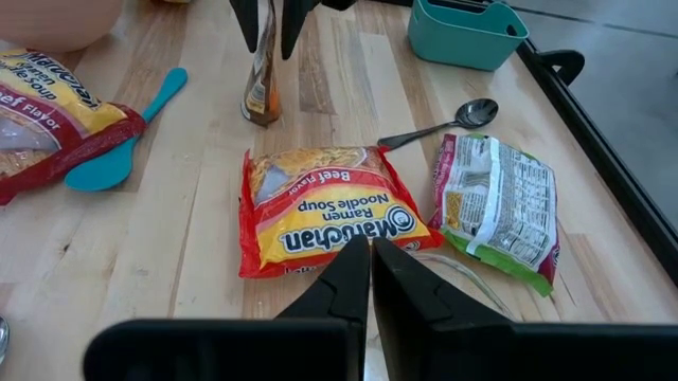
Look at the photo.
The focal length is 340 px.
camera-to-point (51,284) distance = 8.7 inches
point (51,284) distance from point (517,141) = 18.2 inches
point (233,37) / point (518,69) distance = 16.5 inches
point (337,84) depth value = 16.1 inches
